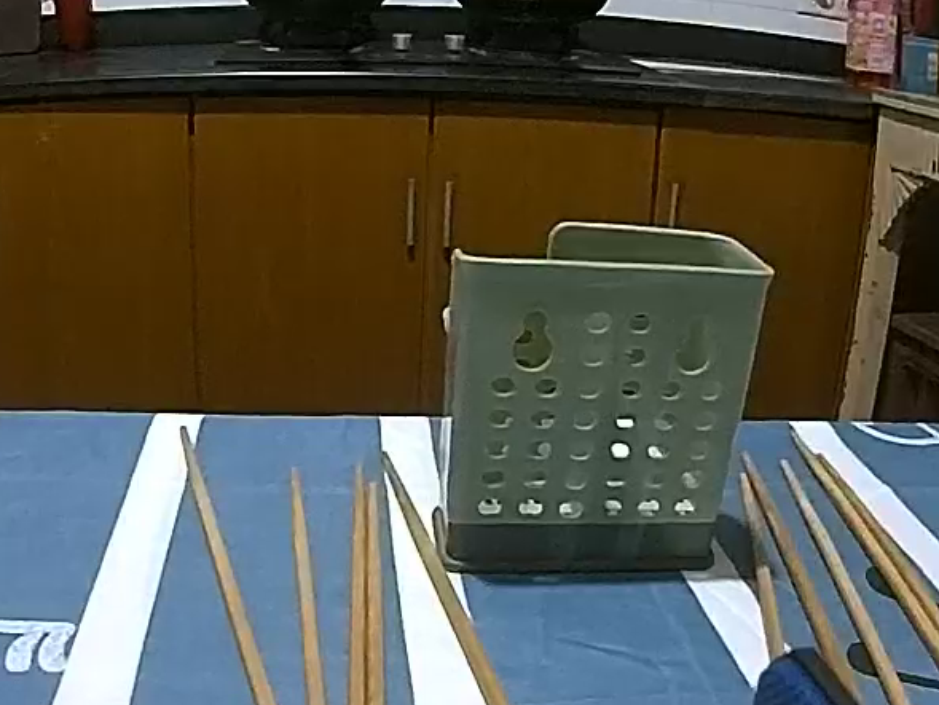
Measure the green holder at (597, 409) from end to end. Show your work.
True size ≈ 15.8 cm
Endpoints: (592, 573), (614, 224)
Apparent size = √((614 − 592)² + (573 − 224)²) = 350 px
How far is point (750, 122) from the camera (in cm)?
149.8
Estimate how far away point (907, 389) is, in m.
1.436
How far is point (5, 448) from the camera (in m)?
0.526
